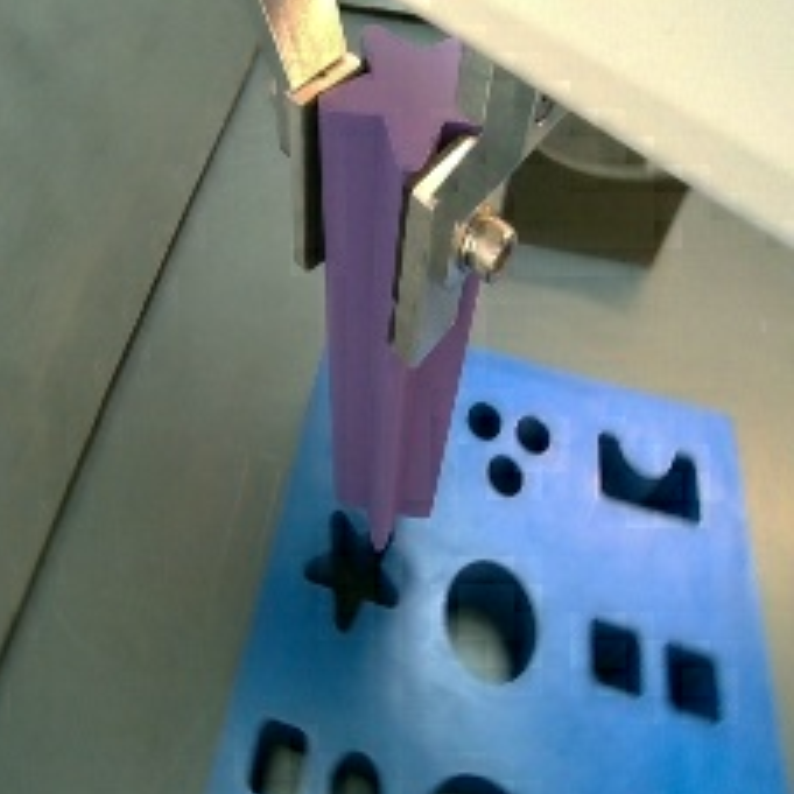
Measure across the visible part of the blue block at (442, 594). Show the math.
Actual span ≈ 23.4 cm
Edges: (264, 594), (757, 594)
Span in the image = 757 − 264 = 493 px
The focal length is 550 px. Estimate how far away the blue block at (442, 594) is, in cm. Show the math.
Depth = focal length × actual span ÷ span in the image = 550 × 23.4 ÷ 493 = 26.1 cm
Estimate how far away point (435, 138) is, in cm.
12.1
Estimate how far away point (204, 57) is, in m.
0.496
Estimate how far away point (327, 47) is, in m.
0.132
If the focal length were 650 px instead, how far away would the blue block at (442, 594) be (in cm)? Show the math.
Depth = focal length × actual span ÷ span in the image = 650 × 23.4 ÷ 493 = 30.9 cm
